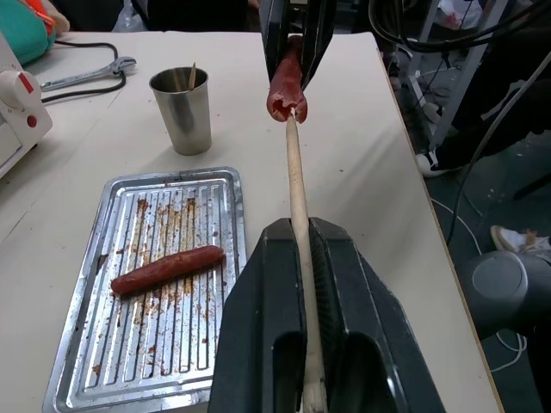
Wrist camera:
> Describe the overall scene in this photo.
Black gripper jaws hold a wooden stick whose tip meets a sausage held by another dark gripper, above a pale tabletop. A ridged metal tray with another sausage, a metal cup and a wrench are on the table. Cables and parts of people's legs and shoes can be seen in the darker area around it.
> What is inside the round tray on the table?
The tray is rectangular, not round, and it holds a single reddish-brown sausage.
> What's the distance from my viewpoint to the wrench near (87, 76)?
approximately 53.2 centimetres
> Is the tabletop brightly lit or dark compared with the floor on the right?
Brightly lit
